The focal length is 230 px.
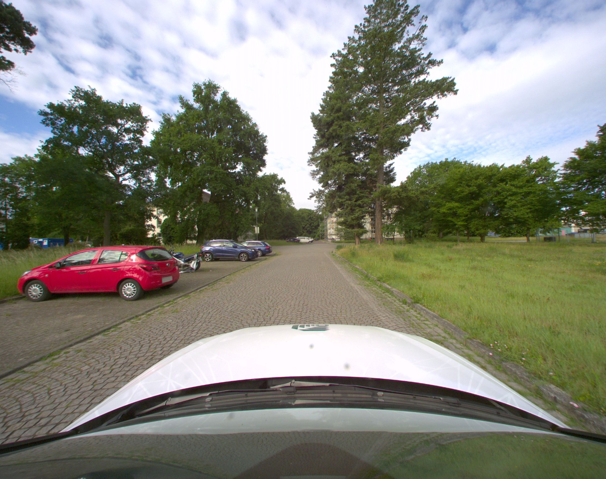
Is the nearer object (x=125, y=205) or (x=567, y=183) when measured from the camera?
(x=567, y=183)

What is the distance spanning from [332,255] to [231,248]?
30.5 ft

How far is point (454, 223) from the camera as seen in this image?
31624mm

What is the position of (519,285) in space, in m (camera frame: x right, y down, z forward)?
(5.67, 1.26, 6.04)

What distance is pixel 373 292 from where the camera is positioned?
661 cm

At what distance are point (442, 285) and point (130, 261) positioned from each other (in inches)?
342

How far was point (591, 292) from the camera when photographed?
543cm

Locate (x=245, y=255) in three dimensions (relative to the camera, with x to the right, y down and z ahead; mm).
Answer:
(-4474, 1262, 16426)

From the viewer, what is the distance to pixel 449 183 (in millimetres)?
32443

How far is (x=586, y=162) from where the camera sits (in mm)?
20943

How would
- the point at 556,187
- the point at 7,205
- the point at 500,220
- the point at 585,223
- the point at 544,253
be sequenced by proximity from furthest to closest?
the point at 7,205
the point at 500,220
the point at 556,187
the point at 585,223
the point at 544,253

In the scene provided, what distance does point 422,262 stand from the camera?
11.4m

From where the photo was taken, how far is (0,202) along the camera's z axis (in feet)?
109

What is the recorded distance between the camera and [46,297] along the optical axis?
20.4ft

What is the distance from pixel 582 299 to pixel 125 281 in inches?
421

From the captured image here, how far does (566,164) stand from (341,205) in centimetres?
2115

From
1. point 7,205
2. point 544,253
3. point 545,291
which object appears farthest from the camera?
point 7,205

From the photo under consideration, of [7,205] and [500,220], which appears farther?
[7,205]

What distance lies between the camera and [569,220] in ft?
73.6

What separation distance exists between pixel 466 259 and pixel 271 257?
14.0m

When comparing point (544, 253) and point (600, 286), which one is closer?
point (600, 286)

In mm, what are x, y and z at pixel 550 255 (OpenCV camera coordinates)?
(12965, 922, 12077)

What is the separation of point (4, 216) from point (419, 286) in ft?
182
